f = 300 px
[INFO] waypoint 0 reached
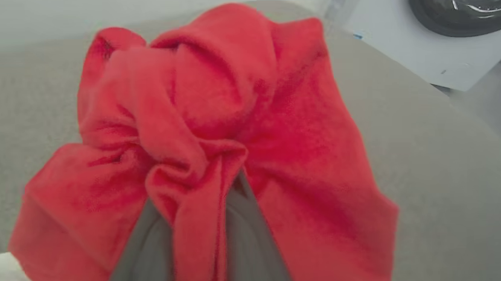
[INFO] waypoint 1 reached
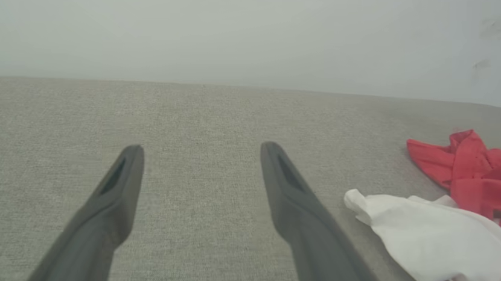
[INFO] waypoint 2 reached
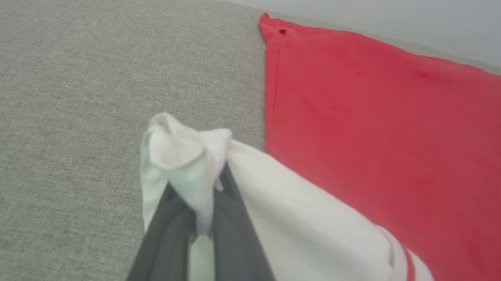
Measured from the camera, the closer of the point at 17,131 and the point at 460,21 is the point at 17,131.
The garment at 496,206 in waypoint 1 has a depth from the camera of 24.5 cm.
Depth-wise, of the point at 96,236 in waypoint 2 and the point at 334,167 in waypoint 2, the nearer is the point at 96,236 in waypoint 2.
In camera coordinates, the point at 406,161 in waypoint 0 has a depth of 31.8 cm.
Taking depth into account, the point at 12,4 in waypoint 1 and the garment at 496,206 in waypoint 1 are 71.7 cm apart.
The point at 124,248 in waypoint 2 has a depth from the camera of 14.0 cm.
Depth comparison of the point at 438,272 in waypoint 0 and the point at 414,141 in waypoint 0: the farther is the point at 414,141 in waypoint 0.
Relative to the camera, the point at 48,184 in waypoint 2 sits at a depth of 14.8 cm.
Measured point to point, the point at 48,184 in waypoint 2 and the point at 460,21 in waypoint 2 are 69.0 cm apart.
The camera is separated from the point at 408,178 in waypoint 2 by 20.9 cm.
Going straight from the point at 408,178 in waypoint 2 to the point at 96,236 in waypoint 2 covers 19.6 cm.
